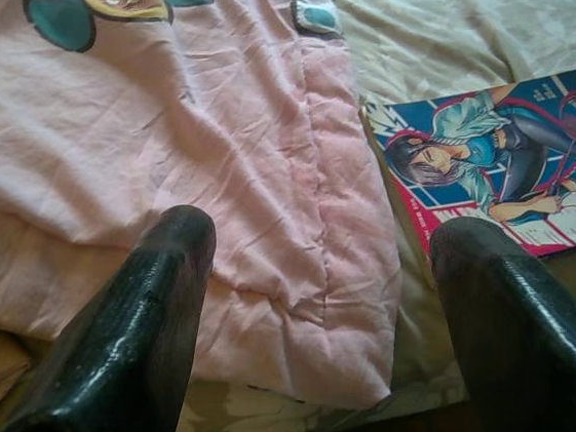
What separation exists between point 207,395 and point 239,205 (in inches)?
4.34

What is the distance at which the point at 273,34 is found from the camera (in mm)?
332

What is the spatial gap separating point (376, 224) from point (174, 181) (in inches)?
4.99

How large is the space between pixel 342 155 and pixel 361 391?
148mm

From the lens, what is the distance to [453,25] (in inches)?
16.18

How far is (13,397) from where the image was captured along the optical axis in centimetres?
21.2

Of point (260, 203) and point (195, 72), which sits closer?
point (260, 203)

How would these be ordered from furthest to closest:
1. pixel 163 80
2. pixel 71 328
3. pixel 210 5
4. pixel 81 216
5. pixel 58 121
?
pixel 210 5
pixel 163 80
pixel 58 121
pixel 81 216
pixel 71 328

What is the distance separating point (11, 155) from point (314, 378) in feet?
0.64

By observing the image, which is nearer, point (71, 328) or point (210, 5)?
point (71, 328)

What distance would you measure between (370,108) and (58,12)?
8.85 inches

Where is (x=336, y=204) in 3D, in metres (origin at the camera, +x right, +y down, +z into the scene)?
(0.031, -0.007, 0.265)

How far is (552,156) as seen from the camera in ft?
1.03

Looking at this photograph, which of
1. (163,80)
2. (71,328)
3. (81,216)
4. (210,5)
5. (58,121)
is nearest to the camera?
(71,328)

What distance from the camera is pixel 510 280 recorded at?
0.07 metres

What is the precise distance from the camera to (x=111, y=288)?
0.219ft

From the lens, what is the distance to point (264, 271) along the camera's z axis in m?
0.24

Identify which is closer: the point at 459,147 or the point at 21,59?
the point at 21,59

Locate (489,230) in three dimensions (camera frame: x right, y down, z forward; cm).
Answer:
(4.3, 0.3, 8.8)

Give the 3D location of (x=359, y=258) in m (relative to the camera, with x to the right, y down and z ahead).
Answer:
(0.043, 0.025, 0.246)

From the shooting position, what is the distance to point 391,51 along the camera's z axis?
37.8cm

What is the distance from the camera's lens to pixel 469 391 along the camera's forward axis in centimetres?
8.5

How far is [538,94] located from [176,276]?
0.37 meters
